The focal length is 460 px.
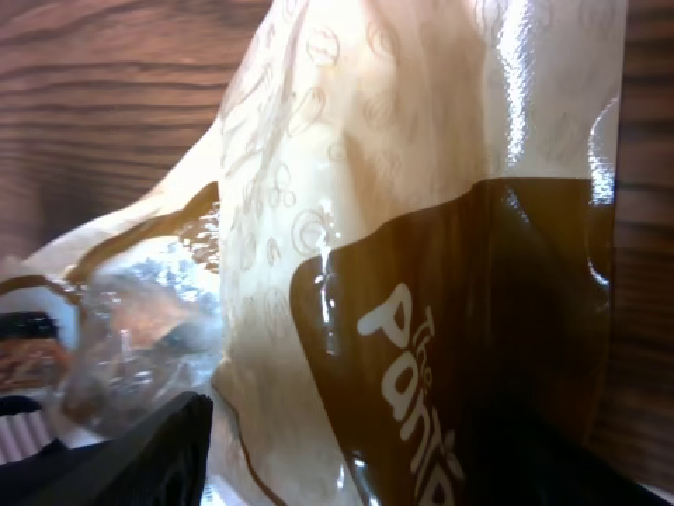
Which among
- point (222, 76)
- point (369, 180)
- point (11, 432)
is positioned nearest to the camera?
point (369, 180)

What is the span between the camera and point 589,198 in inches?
2.78

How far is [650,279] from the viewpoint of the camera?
0.229ft

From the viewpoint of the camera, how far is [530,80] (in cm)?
7.0

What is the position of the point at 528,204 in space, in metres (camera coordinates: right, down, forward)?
(0.032, -0.008, 0.075)

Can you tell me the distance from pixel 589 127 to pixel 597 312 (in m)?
0.031

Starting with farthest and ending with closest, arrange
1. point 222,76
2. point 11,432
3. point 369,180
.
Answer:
point 11,432 > point 222,76 > point 369,180

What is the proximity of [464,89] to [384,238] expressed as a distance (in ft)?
0.092

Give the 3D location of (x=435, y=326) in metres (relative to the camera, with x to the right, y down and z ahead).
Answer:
(0.016, 0.012, 0.073)

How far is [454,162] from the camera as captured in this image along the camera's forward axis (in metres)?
0.072

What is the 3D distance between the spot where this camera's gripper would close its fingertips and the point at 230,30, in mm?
88

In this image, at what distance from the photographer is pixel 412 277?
0.068 meters

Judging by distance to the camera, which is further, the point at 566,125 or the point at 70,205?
the point at 70,205

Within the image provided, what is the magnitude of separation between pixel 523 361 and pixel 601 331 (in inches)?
0.58

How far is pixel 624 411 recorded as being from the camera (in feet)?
0.259

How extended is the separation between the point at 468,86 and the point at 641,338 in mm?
50

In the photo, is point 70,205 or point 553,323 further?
point 70,205

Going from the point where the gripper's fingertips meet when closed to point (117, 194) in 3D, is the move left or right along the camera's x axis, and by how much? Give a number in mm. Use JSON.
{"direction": "left", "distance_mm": 75}

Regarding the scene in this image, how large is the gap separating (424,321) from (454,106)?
0.112 ft

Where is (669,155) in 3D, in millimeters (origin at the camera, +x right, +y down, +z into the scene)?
(48, -14, 63)

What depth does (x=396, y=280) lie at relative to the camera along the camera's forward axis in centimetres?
6.7

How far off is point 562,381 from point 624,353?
1.2 cm

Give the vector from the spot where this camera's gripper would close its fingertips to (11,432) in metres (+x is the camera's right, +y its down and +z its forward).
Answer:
(-0.114, 0.027, 0.064)

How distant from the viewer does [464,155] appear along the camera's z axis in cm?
7.3

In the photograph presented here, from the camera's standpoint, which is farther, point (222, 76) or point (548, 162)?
point (222, 76)

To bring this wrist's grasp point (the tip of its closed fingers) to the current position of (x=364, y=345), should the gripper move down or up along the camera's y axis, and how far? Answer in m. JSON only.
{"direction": "up", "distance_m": 0.021}

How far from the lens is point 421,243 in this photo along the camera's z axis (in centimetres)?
6.9
